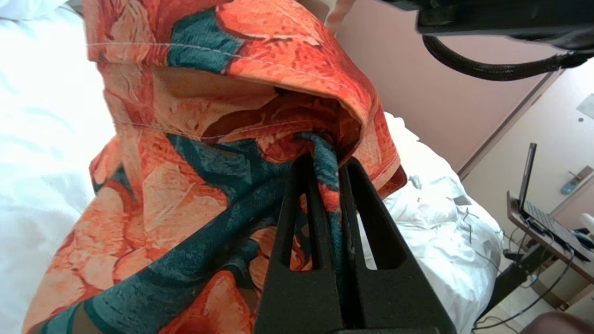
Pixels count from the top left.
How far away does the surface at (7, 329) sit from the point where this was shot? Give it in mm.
I'd estimate 299 millimeters.
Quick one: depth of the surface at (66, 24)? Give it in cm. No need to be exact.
The camera is 89 centimeters from the surface at (66, 24).
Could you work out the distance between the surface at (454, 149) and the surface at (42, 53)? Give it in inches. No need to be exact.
Best guess: 98 inches.
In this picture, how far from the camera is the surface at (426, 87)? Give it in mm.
It's roughly 2582 millimeters from the lens.
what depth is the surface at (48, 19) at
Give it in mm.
It's about 851 millimeters away.
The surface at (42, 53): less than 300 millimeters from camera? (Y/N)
N
